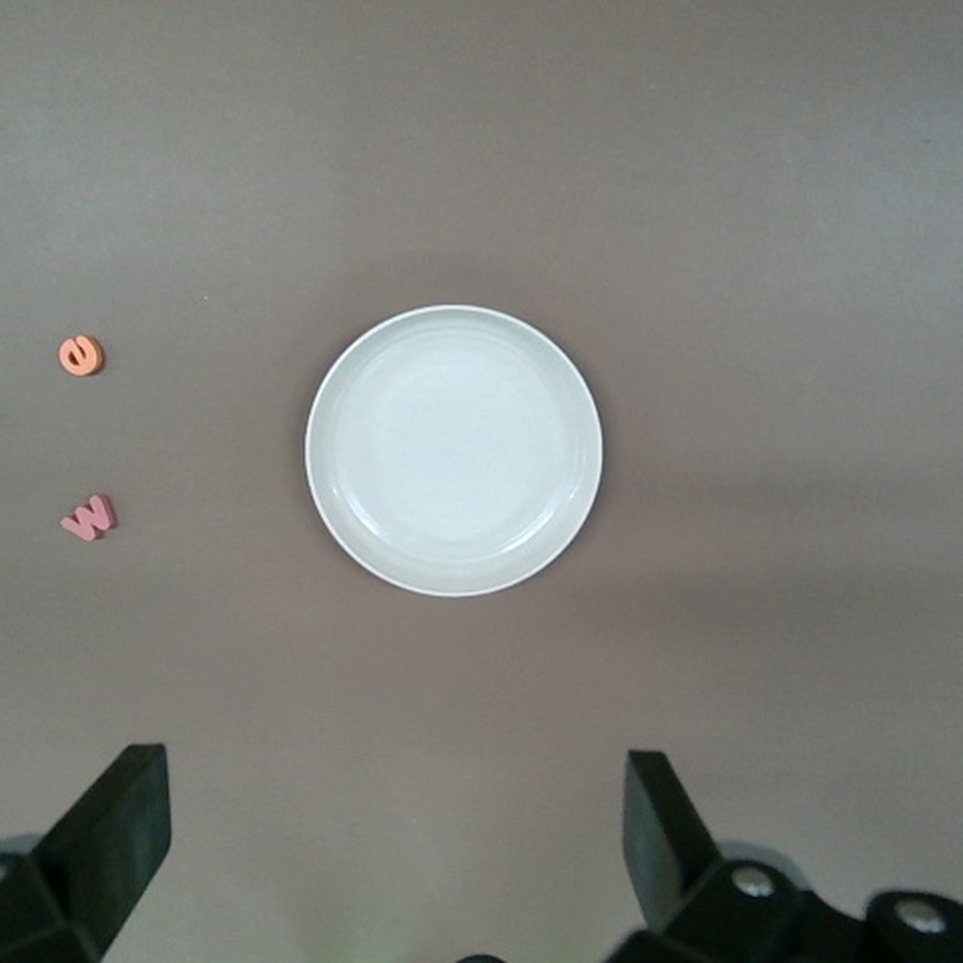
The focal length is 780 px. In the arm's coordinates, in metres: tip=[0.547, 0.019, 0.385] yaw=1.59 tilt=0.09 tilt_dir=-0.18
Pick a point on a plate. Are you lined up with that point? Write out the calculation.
Plate: pixel (452, 426)
Where the gripper would land: (443, 458)
Error right in the picture: about 0.007 m
Error up in the picture: about 0.022 m
Picture right, in the arm's axes = (cos(yaw), sin(yaw)) = (cos(1.59), sin(1.59)) = (-0.019, 1.000)
Picture up, in the arm's axes = (-sin(yaw), cos(yaw)) = (-1.000, -0.019)
Move = error right * picture right + error up * picture up = 0.007 * (-0.019, 1.000) + 0.022 * (-1.000, -0.019) = (-0.022, 0.007) m
Goal = tip + move = (0.547, 0.019) + (-0.022, 0.007) = (0.525, 0.026) m
Length of the move = sqrt((-0.022)^2 + 0.007^2) = 0.023 m
Lined up (within 0.02 m)? 0.023 >= 0.02, so no
